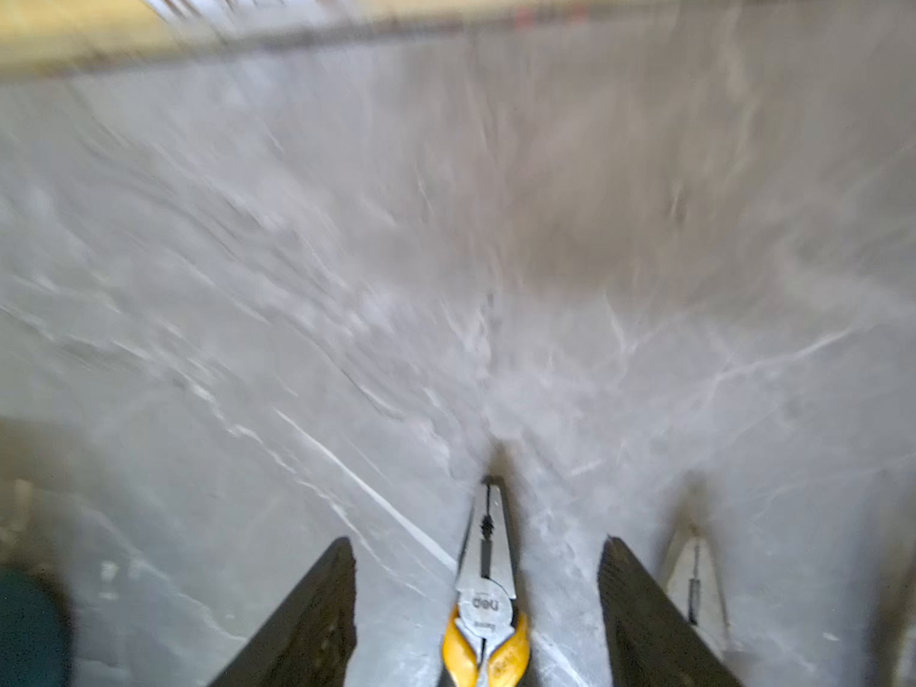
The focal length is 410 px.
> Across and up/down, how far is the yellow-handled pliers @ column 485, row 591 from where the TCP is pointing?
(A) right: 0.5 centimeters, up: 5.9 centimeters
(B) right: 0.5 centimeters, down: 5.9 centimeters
(B)
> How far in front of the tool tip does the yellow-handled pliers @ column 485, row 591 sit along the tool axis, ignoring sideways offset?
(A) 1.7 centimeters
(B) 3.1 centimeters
(B)
